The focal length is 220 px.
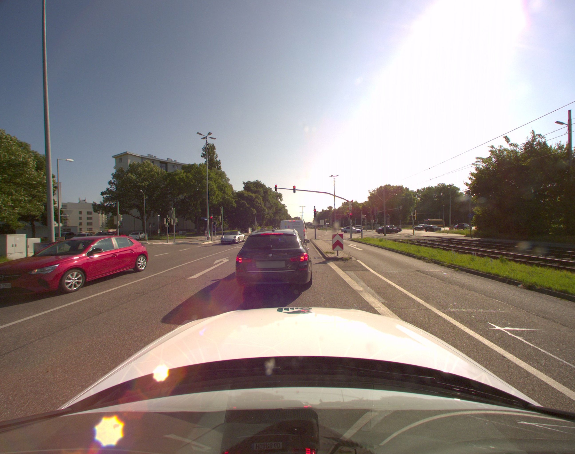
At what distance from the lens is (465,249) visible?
14704 millimetres

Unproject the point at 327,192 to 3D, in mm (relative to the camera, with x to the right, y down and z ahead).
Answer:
(4567, -4100, 27043)

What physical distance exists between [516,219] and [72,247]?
35.0 meters

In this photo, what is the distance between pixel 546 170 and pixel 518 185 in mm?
3784

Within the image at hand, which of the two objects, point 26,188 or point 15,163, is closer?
point 15,163

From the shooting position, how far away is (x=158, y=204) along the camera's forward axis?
56493mm

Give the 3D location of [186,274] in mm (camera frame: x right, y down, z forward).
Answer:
(-3598, 1661, 7394)

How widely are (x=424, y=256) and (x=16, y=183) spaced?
32353 mm

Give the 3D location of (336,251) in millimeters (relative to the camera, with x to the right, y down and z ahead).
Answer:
(2454, 1392, 11697)

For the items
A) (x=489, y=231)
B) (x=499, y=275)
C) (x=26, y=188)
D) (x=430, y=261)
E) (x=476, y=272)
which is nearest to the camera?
(x=499, y=275)

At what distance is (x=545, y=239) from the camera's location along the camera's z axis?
19.2 meters

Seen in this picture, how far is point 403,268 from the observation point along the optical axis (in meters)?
7.75

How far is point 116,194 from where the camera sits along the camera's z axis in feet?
148

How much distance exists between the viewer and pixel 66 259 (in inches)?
240

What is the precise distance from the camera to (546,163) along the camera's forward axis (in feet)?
62.7

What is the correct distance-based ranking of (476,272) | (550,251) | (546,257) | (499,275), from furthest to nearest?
(550,251) > (546,257) > (476,272) > (499,275)

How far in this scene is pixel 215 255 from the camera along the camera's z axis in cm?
1214

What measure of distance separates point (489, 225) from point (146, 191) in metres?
59.9

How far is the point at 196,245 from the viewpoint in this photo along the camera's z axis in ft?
72.8

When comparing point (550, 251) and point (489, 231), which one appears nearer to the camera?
point (550, 251)

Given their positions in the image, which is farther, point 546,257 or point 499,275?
point 546,257

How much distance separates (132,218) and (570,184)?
8088 centimetres

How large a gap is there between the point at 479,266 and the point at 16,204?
33.8 m
